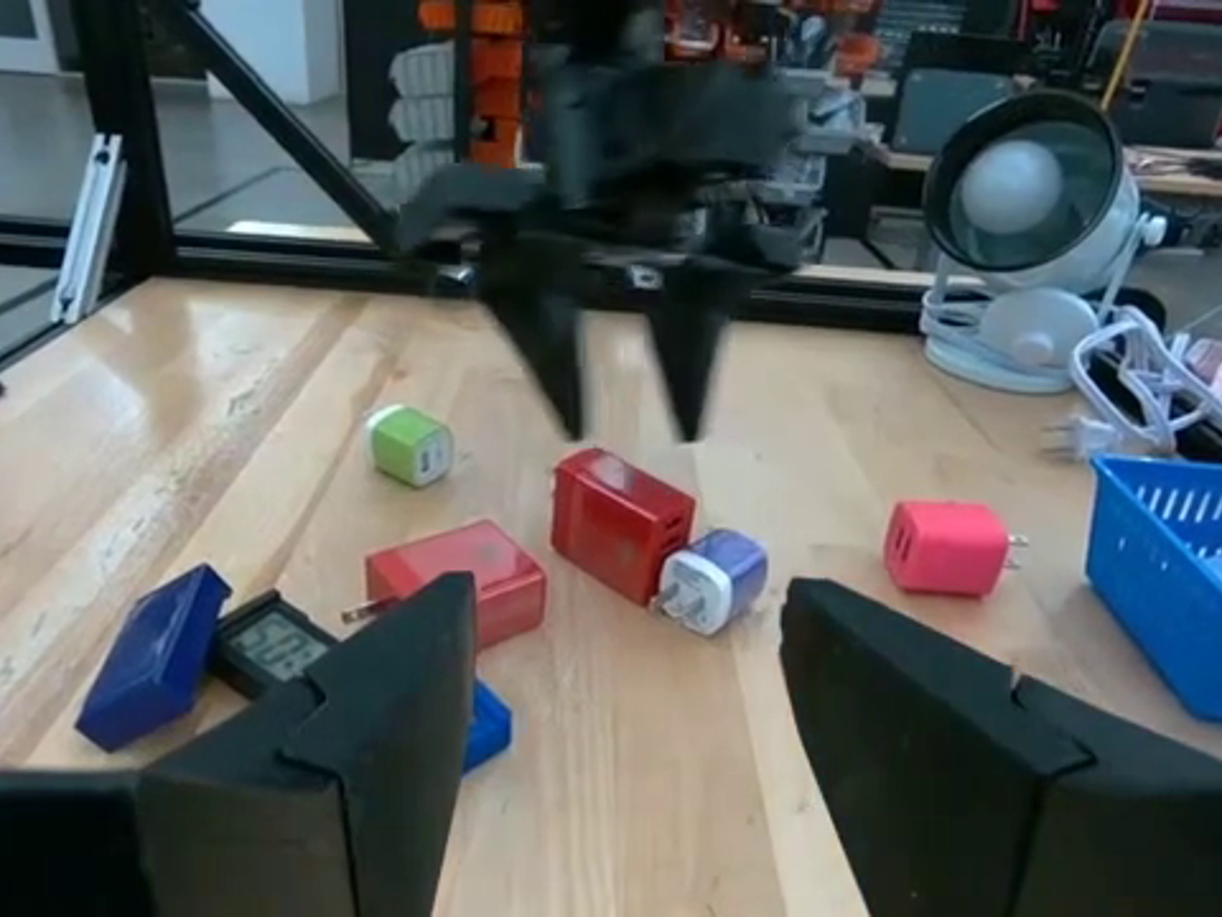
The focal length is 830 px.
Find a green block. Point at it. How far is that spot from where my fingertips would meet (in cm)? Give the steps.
Where the fingertips would meet: pixel (625, 598), depth ≈ 10.9 cm
Green block: pixel (408, 436), depth ≈ 40.5 cm
Ahead = object depth − fingertip depth = 40.5 − 10.9 = 29.6 cm
Right of the fingertips ≈ -7.7 cm
Down from the fingertips ≈ -2.9 cm
Straight-line distance = √(ahead² + right² + down²) = √(29.6² + (-7.7)² + (-2.9)²) = 30.7 cm
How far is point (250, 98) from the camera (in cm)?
59.7
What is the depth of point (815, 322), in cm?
65.7
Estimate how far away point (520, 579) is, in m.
0.32
